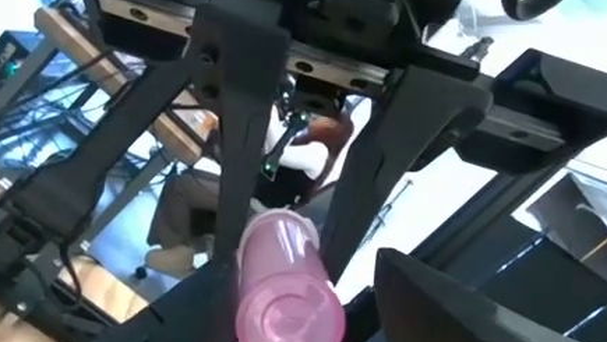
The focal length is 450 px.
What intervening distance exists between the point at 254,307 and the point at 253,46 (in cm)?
7.6

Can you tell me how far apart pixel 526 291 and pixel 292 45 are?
9.083 ft

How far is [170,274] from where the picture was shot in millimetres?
2390

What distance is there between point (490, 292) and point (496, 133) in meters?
2.776

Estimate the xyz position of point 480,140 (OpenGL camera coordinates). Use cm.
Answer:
(6.9, 1.2, -18.3)

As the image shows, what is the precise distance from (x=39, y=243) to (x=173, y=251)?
6.356ft

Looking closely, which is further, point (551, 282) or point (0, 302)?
point (551, 282)

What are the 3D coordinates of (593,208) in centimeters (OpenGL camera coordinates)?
(322.4, -42.6, -528.0)

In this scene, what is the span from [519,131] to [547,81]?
25 millimetres

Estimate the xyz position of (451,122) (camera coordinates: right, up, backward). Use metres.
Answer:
(0.048, 0.016, -0.154)

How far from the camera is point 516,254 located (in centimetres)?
275.6

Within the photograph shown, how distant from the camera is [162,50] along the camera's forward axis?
180mm

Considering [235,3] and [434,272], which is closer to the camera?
[434,272]

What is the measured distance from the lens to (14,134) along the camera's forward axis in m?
2.091

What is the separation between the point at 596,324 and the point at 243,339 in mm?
2645

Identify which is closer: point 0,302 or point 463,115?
point 463,115

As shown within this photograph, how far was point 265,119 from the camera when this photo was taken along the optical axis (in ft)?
0.445

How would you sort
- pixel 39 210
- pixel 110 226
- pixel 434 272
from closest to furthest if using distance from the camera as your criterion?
pixel 434 272 < pixel 39 210 < pixel 110 226

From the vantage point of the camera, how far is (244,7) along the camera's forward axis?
14.3 centimetres

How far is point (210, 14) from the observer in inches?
5.23

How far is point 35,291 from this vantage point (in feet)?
1.577

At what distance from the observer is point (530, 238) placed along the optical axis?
279.3 centimetres

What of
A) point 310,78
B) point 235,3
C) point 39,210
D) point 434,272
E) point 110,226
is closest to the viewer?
point 434,272
